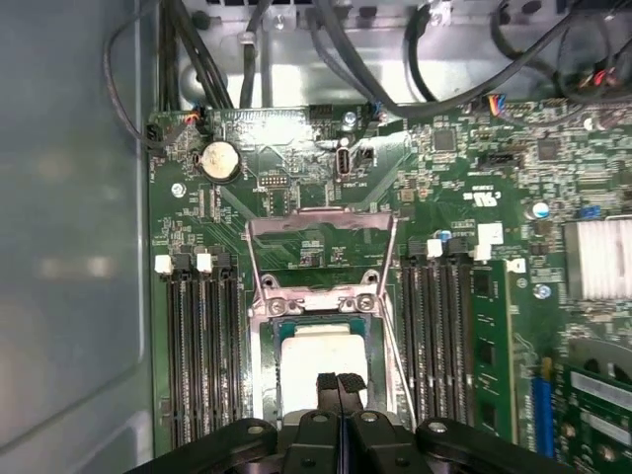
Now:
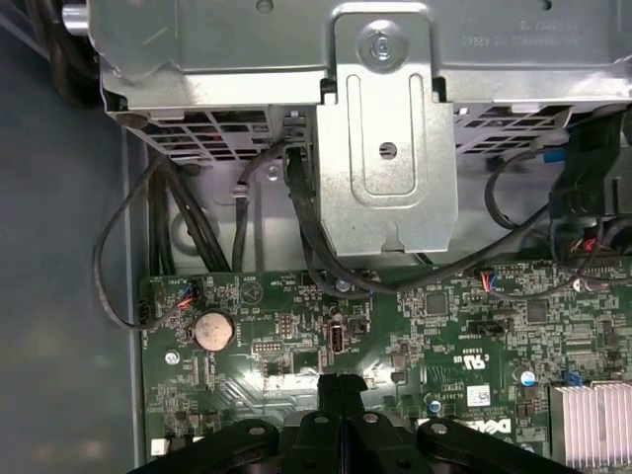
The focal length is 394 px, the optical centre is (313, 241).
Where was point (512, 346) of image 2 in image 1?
[523, 184]
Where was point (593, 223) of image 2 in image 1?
[603, 57]
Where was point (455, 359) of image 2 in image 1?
[465, 196]
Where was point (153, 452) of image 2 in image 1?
[157, 269]
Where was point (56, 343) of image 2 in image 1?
[64, 86]
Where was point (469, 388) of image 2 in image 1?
[480, 226]
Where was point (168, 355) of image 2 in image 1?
[174, 187]
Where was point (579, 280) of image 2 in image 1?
[590, 120]
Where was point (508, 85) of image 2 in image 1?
out of view
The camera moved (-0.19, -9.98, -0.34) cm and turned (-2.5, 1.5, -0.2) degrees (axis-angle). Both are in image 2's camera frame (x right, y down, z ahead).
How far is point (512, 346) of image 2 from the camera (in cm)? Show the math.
In image 1: (523, 184)
Lens distortion: small
With the camera's turn undone = (523, 184) rotated by (2.5, -1.5, 0.2) degrees = (512, 168)
Disparity in y = 168 - 346 = -178 px
Pixels from centre = 168 - 241 = -73 px
Depth = (focal length * move down - pixels from centre * move ahead) / disparity = (394 * (-9.98) - (-73) * (-0.34)) / (-178) = (-3932.12 - 24.82) / (-178) = -3956.94 / (-178) = 22.2 cm
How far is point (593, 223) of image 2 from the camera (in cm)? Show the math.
In image 1: (603, 57)
Lens distortion: small
With the camera's turn undone = (603, 57) rotated by (2.5, -1.5, 0.2) degrees = (594, 40)
Disparity in y = 40 - 223 = -183 px
Pixels from centre = 40 - 241 = -201 px
Depth = (focal length * move down - pixels from centre * move ahead) / disparity = (394 * (-9.98) - (-201) * (-0.34)) / (-183) = (-3932.12 - 68.34) / (-183) = -4000.46 / (-183) = 21.9 cm
